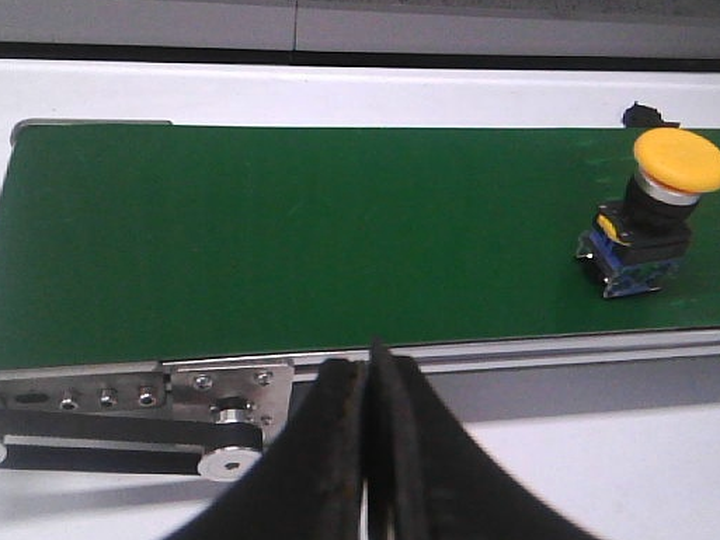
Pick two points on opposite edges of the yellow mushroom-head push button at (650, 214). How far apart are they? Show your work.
Real size ≈ 8.1 cm
Edge pixels: (603, 296), (697, 134)
Apparent size = √((697 − 603)² + (296 − 134)²) = 187 px
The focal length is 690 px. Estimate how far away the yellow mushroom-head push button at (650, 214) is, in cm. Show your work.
Depth = focal length × real size ÷ apparent size = 690 × 8.1 ÷ 187 = 29.9 cm
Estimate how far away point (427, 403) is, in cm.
10.0
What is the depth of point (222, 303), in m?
0.296
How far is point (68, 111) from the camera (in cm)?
47.5
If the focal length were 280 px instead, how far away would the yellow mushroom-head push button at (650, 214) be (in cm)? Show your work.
Depth = focal length × real size ÷ apparent size = 280 × 8.1 ÷ 187 = 12.1 cm
